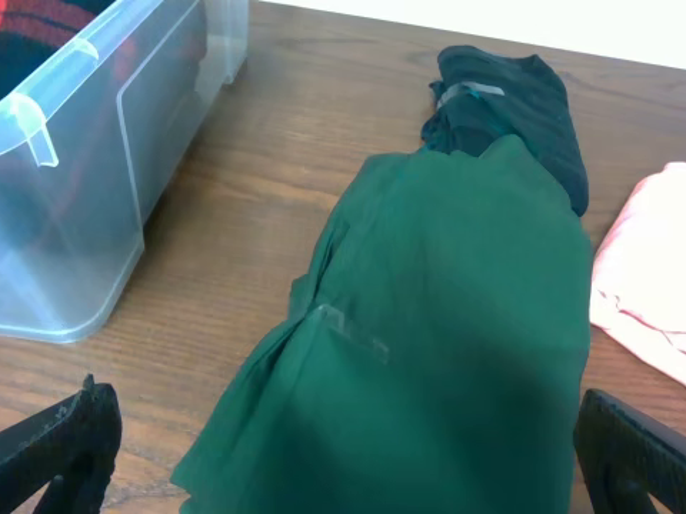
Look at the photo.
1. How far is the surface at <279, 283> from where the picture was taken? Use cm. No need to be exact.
27 centimeters or so.
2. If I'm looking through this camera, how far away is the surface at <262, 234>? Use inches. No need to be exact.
Its depth is about 12 inches.
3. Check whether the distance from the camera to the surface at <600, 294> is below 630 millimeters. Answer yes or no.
yes
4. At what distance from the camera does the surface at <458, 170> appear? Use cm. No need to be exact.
The camera is 25 centimeters from the surface at <458, 170>.
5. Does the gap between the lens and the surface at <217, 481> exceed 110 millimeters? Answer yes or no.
yes
